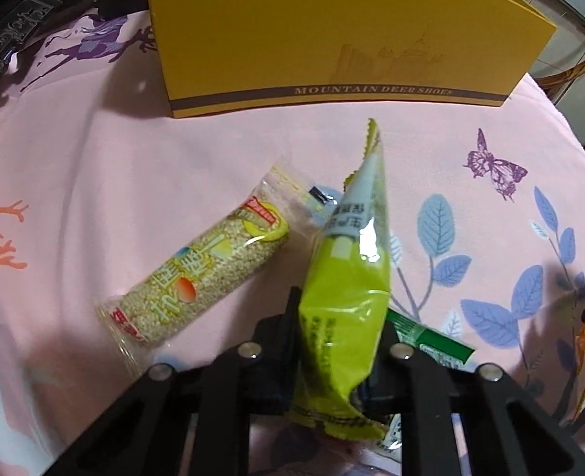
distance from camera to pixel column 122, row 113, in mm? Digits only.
189

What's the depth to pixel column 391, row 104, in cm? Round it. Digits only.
22

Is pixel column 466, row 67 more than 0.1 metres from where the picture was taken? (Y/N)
Y.

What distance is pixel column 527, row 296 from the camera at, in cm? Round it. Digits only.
15

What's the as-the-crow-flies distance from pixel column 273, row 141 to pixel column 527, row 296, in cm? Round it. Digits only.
21

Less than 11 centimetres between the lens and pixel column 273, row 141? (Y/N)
N.

